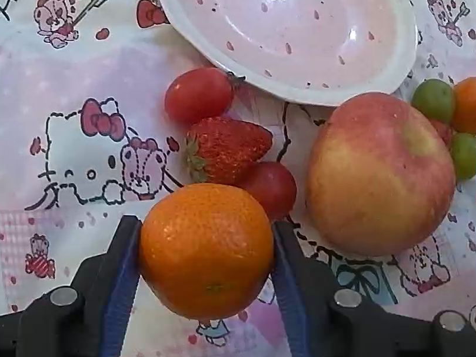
The small orange at (x=206, y=241) measures 38 mm across.
Between the strawberry and the small orange at (x=206, y=241), the one lying at greater depth is the strawberry.
Measured from the camera, the big red apple is 138 mm away.
The real-world distance between the big red apple at (x=379, y=174) and the small orange at (x=206, y=241) is approximately 86 mm.
